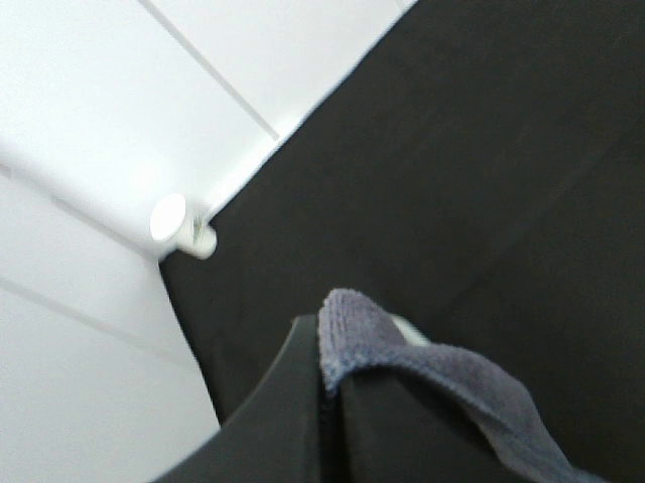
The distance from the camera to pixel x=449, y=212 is 609 millimeters.
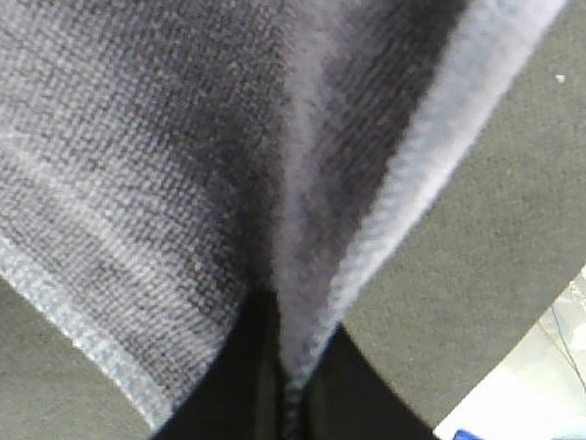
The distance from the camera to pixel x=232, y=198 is 136 millimeters.
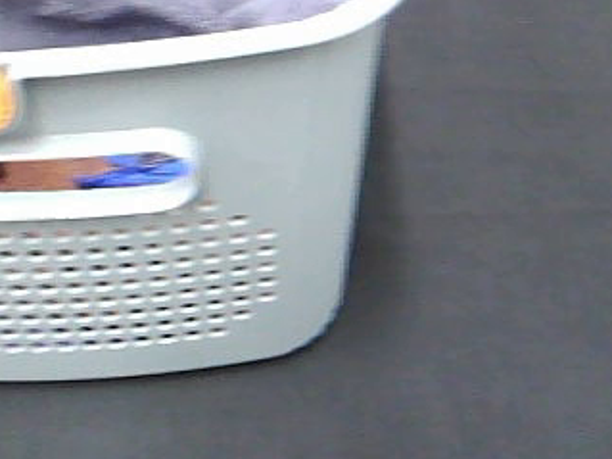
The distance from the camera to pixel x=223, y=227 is 331 millimeters.
